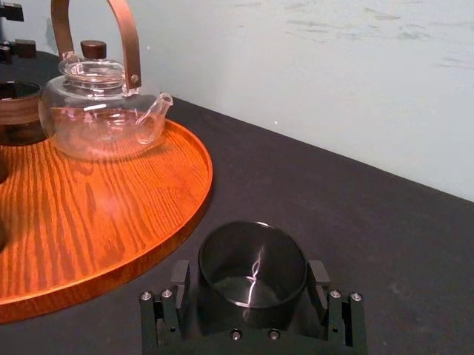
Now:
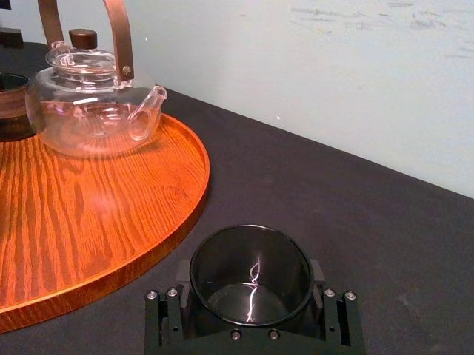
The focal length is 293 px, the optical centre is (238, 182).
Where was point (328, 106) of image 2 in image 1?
[323, 111]
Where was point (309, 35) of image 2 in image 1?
[305, 45]
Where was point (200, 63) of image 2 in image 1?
[200, 71]
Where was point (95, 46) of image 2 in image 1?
[104, 56]
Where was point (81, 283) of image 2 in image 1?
[97, 274]
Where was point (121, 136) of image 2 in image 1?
[127, 140]
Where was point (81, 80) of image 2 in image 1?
[91, 87]
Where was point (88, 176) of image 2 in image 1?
[98, 177]
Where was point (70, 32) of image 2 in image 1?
[82, 43]
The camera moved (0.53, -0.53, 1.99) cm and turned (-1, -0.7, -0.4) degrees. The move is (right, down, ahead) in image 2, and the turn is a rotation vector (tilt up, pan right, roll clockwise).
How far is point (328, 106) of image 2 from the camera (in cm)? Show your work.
Same point in image 1: (323, 111)
Lens distortion: small
With the camera's turn undone = (323, 111) rotated by (1, 0.7, 0.4) degrees = (328, 106)
Disparity in x = 328 − 328 = 0 px, too small to triangulate
Estimated depth ≈ 40.9 cm
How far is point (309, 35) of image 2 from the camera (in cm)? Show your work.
Same point in image 1: (305, 45)
Lens distortion: small
With the camera's turn undone = (305, 45) rotated by (1, 0.7, 0.4) degrees = (310, 39)
Disparity in y = 39 − 35 = 4 px, too small to triangulate
Estimated depth ≈ 38.2 cm
